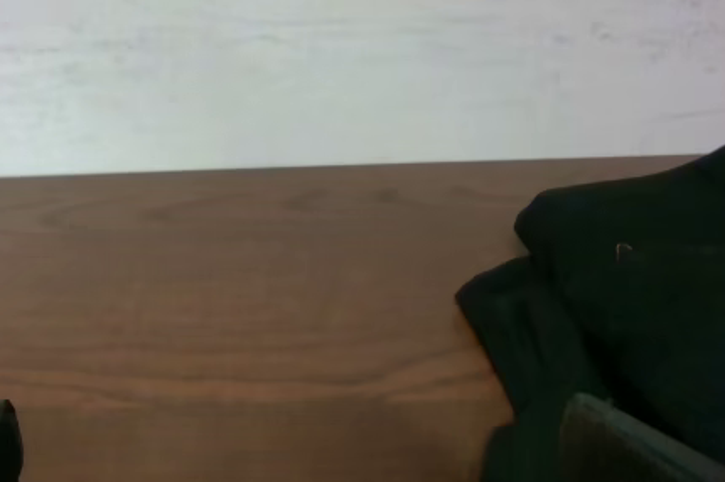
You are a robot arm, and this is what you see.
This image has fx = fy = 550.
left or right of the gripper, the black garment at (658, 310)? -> Right.
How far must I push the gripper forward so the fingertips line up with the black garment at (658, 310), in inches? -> 7.1 in.
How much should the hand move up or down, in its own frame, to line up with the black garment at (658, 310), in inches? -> Down: 3.3 in.
